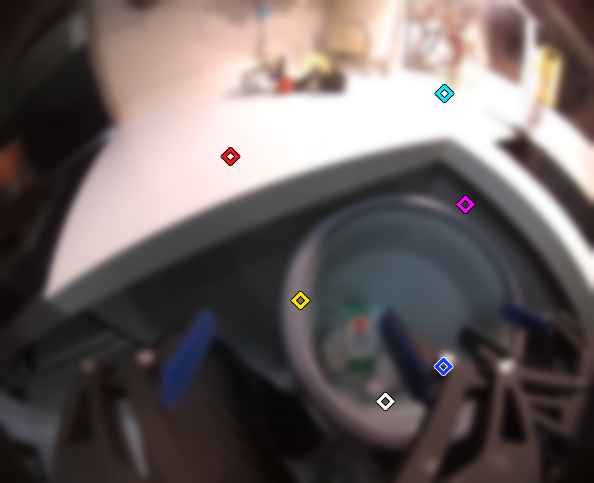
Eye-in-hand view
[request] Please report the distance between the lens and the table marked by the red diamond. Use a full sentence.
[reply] The scene depth at the table marked by the red diamond is 192 mm.
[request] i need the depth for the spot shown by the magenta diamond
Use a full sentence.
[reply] From the lens, the spot shown by the magenta diamond is about 258 mm away.
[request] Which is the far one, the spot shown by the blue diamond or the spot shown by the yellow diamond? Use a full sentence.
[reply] Of the spot shown by the blue diamond and the spot shown by the yellow diamond, the one farther from the camera is the spot shown by the yellow diamond.
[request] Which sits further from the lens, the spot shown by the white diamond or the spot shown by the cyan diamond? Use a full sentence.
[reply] Out of the spot shown by the cyan diamond and the spot shown by the white diamond, the one further from the camera is the spot shown by the cyan diamond.
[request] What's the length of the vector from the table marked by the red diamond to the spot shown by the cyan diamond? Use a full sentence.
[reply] The vector from the table marked by the red diamond to the spot shown by the cyan diamond has a length of 629 mm.
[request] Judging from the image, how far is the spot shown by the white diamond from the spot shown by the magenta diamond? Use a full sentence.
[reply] Taking depth into account, the spot shown by the white diamond and the spot shown by the magenta diamond are 337 mm apart.
